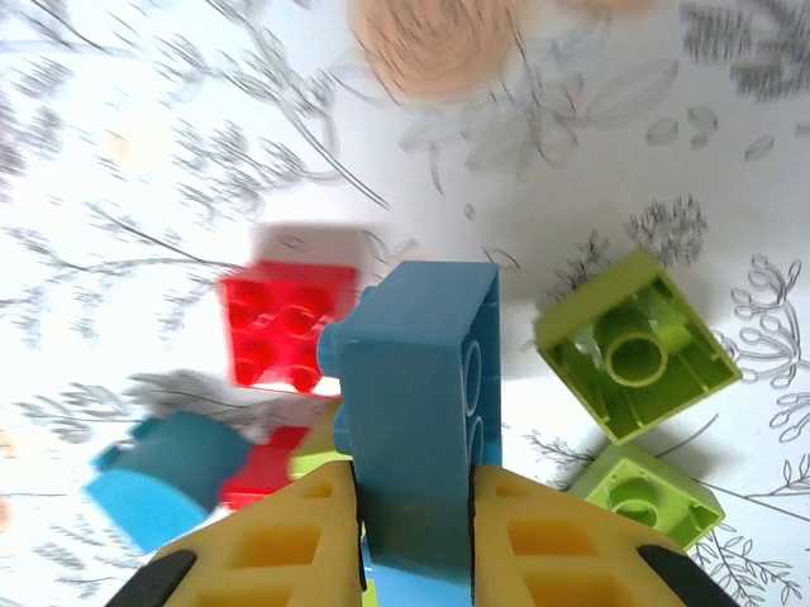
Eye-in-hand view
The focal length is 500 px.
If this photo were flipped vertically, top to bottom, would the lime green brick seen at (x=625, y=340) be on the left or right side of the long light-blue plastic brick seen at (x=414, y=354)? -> right
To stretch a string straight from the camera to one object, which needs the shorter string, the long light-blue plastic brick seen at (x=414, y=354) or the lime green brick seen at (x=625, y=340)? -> the long light-blue plastic brick
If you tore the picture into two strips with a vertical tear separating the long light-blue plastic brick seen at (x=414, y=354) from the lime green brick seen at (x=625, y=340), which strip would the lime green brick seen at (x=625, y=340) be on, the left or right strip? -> right
